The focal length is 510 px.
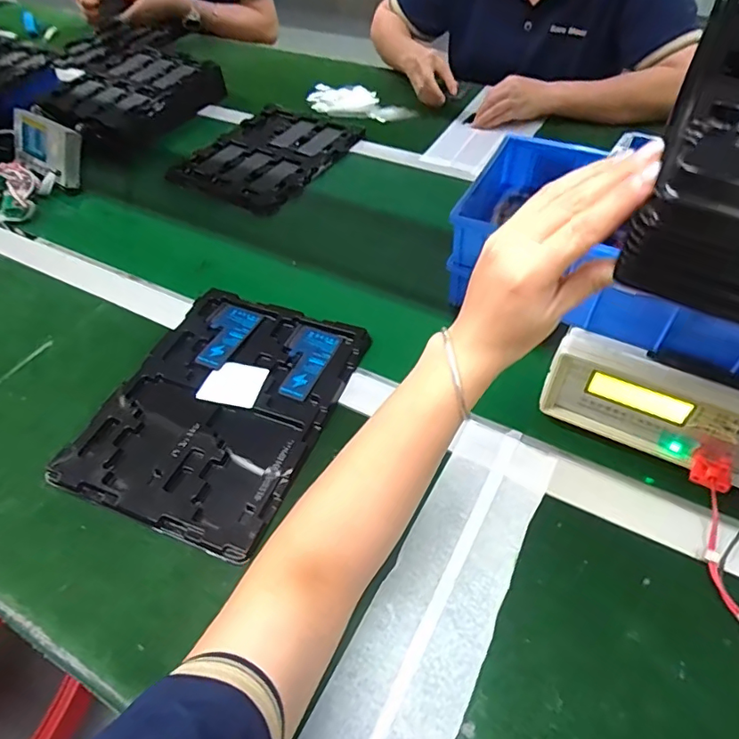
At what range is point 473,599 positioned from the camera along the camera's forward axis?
1.301 ft

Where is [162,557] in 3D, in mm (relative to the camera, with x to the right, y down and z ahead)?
(-171, 156, 420)

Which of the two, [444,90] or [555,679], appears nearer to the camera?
[555,679]

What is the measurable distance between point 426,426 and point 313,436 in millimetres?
191

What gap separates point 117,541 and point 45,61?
1.07 meters

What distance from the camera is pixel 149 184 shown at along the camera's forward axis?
2.859 ft

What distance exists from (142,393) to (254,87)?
79.2cm

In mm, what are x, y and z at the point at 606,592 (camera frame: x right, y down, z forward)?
(185, 174, 397)

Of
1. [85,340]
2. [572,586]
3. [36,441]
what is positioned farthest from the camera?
[85,340]

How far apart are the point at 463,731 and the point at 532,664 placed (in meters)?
0.07

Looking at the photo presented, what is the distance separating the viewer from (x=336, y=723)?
34.7cm

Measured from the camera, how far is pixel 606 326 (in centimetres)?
42.2

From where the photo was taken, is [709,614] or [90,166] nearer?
[709,614]

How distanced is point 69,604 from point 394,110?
90.4cm

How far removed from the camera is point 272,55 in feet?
3.38

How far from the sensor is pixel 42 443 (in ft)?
1.66

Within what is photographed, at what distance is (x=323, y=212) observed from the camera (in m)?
0.76

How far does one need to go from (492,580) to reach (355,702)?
0.14 meters

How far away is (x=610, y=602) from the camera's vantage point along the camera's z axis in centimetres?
39.2

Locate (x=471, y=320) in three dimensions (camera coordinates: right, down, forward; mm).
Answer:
(63, -30, 316)

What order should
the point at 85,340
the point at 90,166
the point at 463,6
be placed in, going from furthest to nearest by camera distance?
the point at 463,6, the point at 90,166, the point at 85,340

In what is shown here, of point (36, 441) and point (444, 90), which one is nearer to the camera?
point (36, 441)

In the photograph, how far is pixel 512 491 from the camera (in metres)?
0.45
